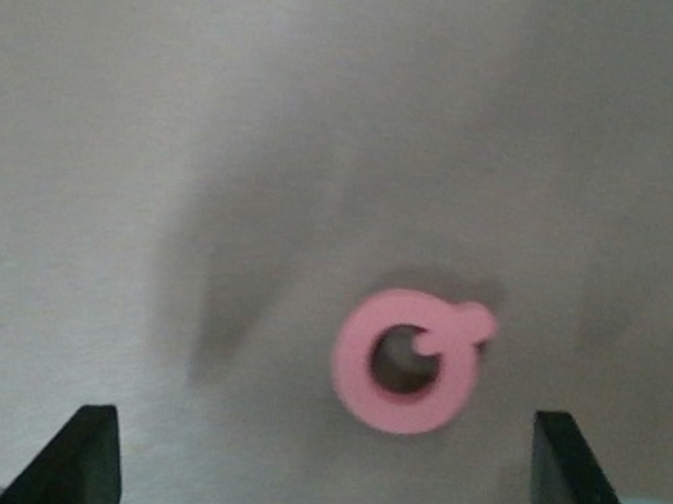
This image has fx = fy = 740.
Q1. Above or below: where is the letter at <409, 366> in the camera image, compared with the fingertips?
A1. Above

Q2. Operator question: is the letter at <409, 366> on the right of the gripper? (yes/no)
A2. Yes

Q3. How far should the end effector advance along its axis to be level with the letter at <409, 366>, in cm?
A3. ~1.3 cm

